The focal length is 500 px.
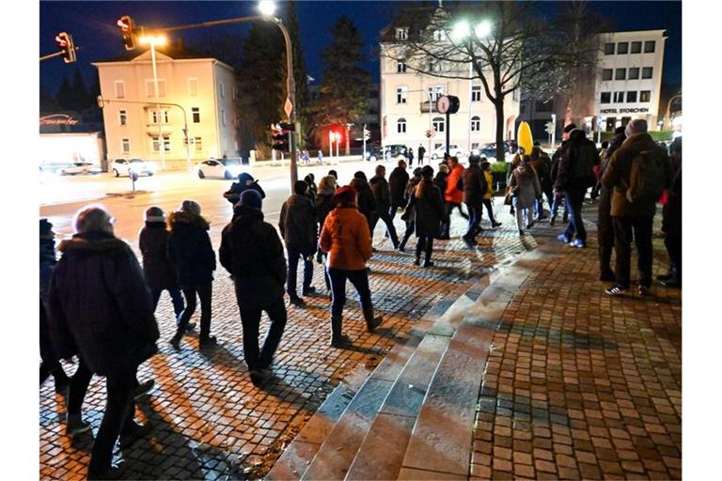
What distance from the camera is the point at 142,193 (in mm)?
27766

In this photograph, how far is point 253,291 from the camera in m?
4.65

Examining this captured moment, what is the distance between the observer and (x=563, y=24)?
19.2 metres

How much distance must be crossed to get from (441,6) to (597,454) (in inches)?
785

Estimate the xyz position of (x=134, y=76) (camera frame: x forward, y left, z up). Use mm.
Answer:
(55250, 24884, 18055)

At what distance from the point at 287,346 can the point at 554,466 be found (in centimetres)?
324

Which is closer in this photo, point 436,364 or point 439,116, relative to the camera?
point 436,364

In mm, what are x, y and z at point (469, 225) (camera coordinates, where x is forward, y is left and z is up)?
(10781, -2332, 313)

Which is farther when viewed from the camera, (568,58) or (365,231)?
(568,58)

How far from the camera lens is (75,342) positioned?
3.37 m

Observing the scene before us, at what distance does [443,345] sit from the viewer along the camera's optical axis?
5.21m

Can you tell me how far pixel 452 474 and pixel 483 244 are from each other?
8068 millimetres

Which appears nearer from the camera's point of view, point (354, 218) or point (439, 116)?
point (354, 218)

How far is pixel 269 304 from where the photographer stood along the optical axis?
15.4 ft

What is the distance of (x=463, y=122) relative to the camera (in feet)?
186

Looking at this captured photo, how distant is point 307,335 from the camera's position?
5906mm

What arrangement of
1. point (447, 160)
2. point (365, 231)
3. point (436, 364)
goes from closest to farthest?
point (436, 364)
point (365, 231)
point (447, 160)

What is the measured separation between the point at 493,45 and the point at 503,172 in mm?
5819

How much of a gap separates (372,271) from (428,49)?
16.1 metres

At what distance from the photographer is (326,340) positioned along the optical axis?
575 centimetres

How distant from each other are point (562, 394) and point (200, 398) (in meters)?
3.04

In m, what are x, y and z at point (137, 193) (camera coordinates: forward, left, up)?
(27.80, 12.36, 2.63)

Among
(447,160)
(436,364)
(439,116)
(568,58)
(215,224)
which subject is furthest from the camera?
(439,116)
